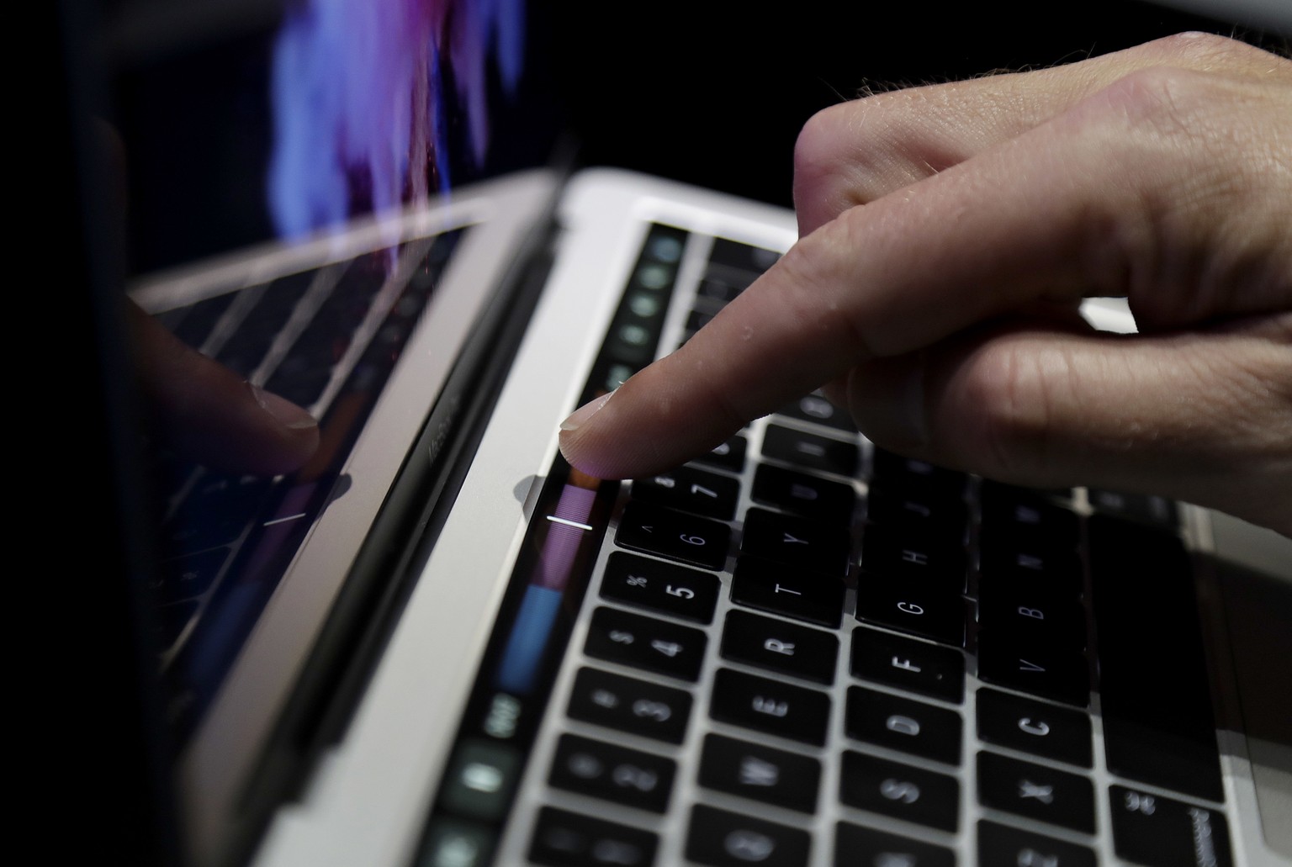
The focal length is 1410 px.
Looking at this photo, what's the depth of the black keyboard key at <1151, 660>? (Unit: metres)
0.216 m.
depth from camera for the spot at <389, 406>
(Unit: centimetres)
20.6 cm.
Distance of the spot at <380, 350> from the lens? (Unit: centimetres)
20.5 cm.
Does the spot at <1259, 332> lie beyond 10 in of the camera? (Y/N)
N.
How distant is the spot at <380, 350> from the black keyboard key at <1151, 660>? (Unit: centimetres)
12.6 cm.
